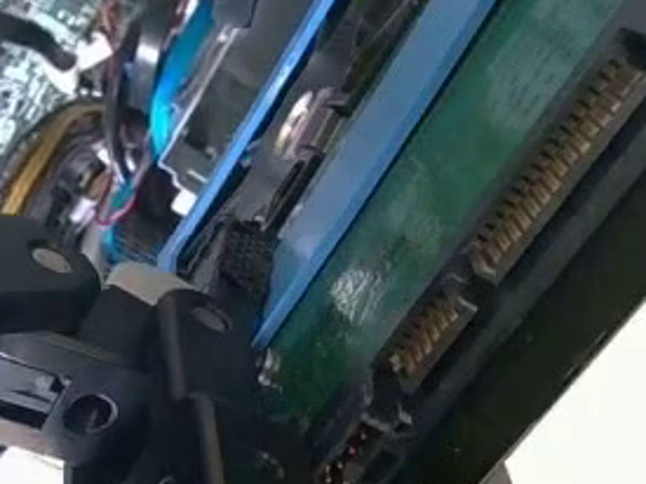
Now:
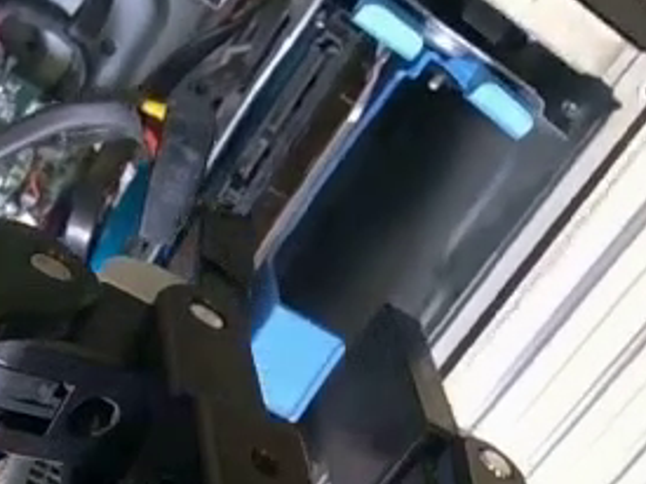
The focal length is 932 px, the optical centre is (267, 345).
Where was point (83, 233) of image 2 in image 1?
[152, 55]
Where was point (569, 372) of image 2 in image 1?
hidden
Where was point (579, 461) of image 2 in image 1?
hidden
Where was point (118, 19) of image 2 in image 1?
out of view
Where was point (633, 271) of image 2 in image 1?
out of view
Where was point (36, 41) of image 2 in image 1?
out of view
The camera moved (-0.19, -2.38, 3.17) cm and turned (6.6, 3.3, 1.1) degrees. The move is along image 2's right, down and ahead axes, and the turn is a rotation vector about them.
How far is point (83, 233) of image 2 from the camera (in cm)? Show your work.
Match in image 1: (152, 55)
Lens distortion: small
Without the rotation = (152, 55) rotated by (-6.6, -3.3, -1.1) degrees = (97, 170)
Disparity in y = 170 - 233 = -63 px
Pixels from centre = 170 - 345 = -175 px
Depth = (focal length * move down - pixels from centre * move ahead) / disparity = (932 * (-2.38) - (-175) * 3.17) / (-63) = (-2218.16 - (-554.75)) / (-63) = -1663.41 / (-63) = 26.4 cm
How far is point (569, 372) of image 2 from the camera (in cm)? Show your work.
Match in image 1: hidden, so can't triangulate
Depth ≈ 41.7 cm
